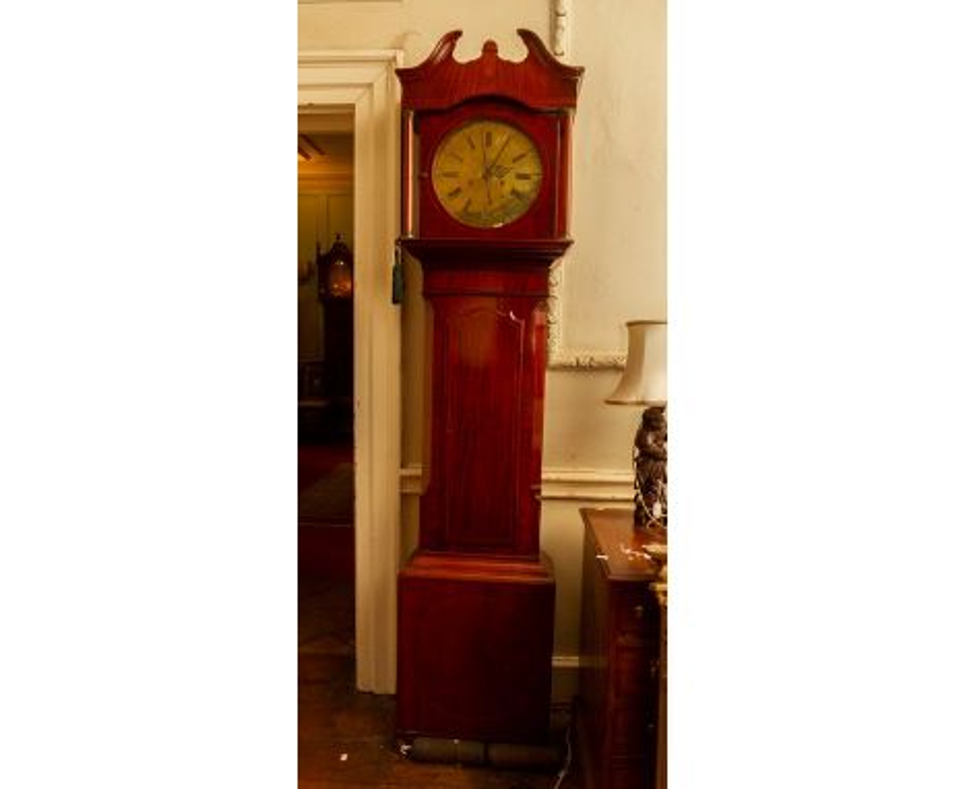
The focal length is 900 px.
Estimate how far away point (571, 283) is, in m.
2.979
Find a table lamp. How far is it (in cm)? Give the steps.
Location: (651, 418)
Endpoints: (643, 321), (651, 527)
Apparent size = sqrt((651 - 643)**2 + (527 - 321)**2) = 206 px
Actual size ~ 57.9 cm
Depth = focal length * actual size / apparent size = 900 * 57.9 / 206 = 253.0 cm
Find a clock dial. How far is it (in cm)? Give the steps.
Location: (486, 174)
Endpoints: (434, 186), (540, 160)
Apparent size = sqrt((540 - 434)**2 + (186 - 160)**2) = 109 px
Actual size ~ 32.6 cm
Depth = focal length * actual size / apparent size = 900 * 32.6 / 109 = 269.2 cm
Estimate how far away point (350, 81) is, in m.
2.990
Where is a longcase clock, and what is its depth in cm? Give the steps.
Location: (484, 385)
Endpoints: (472, 738), (490, 44)
Apparent size = sqrt((490 - 472)**2 + (738 - 44)**2) = 694 px
Actual size ~ 209.4 cm
Depth = focal length * actual size / apparent size = 900 * 209.4 / 694 = 271.6 cm
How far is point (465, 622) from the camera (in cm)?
269.2
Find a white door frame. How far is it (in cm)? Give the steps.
Location: (372, 329)
Endpoints: (360, 50), (385, 688)
Apparent size = sqrt((385 - 360)**2 + (688 - 50)**2) = 638 px
Actual size ~ 217.6 cm
Depth = focal length * actual size / apparent size = 900 * 217.6 / 638 = 307.0 cm
